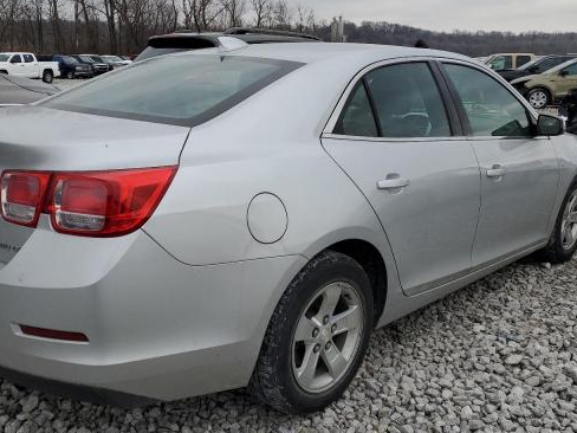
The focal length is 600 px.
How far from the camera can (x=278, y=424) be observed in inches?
94.0

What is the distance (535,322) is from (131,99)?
2.51m

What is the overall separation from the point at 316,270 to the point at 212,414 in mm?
778

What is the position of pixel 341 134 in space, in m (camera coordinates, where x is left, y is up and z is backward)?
(-0.21, 0.32, -2.41)

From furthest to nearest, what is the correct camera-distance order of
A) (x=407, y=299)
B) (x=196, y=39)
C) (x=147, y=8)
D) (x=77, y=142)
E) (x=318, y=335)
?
(x=147, y=8)
(x=196, y=39)
(x=407, y=299)
(x=318, y=335)
(x=77, y=142)

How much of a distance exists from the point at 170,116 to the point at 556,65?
18499 millimetres

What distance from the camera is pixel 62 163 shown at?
5.78 ft

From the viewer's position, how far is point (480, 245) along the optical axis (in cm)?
322

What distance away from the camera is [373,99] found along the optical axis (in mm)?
2656

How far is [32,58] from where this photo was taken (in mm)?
32623

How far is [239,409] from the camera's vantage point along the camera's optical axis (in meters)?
2.47

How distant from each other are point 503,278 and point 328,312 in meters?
2.16

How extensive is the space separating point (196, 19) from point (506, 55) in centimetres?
4101

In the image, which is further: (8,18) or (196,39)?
(8,18)

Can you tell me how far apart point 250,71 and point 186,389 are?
131 cm

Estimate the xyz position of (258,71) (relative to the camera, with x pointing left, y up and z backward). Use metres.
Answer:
(0.13, 0.59, -2.49)

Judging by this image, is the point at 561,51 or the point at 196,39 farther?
the point at 561,51

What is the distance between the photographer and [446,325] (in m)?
3.36

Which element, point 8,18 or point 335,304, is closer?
point 335,304

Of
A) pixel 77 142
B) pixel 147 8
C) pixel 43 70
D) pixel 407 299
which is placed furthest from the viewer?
pixel 147 8

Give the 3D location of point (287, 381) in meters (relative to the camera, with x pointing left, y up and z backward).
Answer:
(0.00, -0.61, -2.21)

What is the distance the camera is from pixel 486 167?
10.3 feet

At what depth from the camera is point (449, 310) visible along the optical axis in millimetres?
3558
